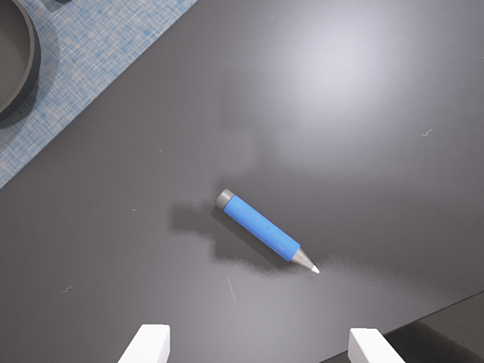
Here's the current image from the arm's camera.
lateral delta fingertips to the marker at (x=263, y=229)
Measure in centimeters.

1.0 cm to the right

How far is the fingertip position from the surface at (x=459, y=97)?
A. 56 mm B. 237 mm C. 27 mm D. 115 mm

B

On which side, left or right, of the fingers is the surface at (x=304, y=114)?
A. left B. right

B

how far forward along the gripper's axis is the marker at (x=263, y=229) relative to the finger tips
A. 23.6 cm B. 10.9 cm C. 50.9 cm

B

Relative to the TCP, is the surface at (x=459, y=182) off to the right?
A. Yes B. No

A

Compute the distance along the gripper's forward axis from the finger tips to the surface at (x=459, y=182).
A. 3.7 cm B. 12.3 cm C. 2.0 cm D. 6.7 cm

B

